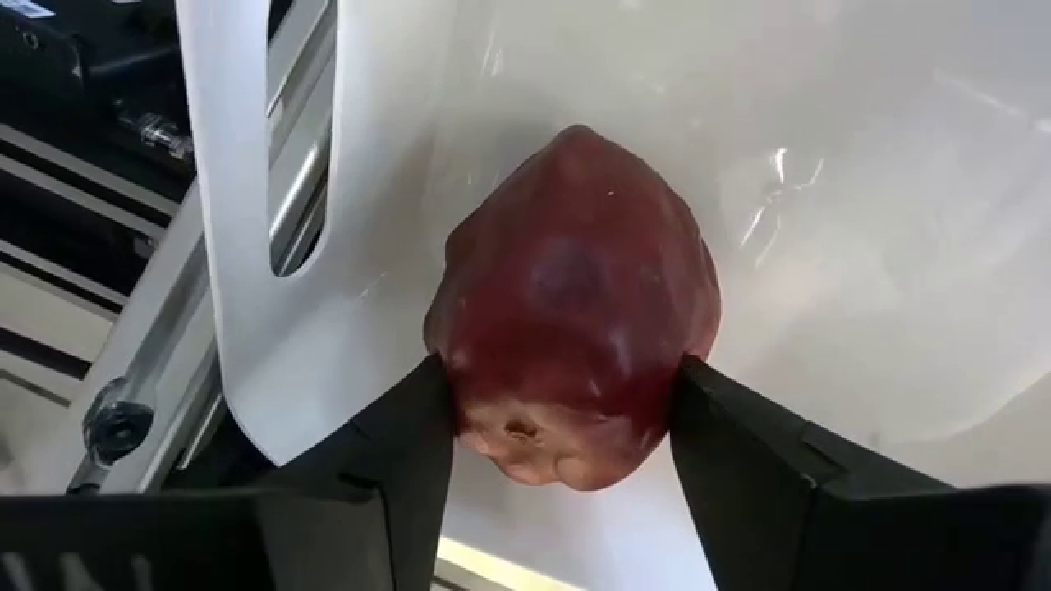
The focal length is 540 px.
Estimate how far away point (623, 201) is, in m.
0.099
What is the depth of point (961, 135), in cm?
11.1
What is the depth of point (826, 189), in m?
0.123
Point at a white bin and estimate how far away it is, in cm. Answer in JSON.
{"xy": [854, 214], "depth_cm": 12.4}
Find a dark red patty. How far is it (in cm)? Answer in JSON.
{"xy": [575, 312], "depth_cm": 8.9}
